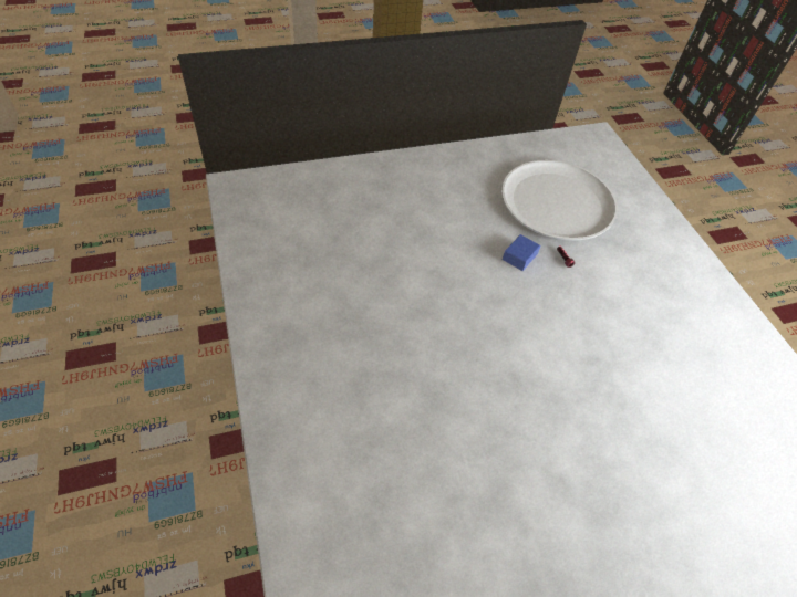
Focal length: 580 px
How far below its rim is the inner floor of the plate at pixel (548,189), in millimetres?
13
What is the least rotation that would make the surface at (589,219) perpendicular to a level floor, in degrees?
90
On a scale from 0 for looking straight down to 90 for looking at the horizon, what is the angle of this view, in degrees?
38
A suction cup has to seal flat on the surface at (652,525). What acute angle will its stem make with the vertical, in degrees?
0
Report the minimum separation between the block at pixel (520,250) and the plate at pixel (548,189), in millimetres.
31
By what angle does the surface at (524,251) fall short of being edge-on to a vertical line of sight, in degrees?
89
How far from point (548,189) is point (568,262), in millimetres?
190
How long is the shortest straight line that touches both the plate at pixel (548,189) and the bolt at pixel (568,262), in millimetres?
14
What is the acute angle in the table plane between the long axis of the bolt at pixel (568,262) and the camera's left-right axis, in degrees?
69
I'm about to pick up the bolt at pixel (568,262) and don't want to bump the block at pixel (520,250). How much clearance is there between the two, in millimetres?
33
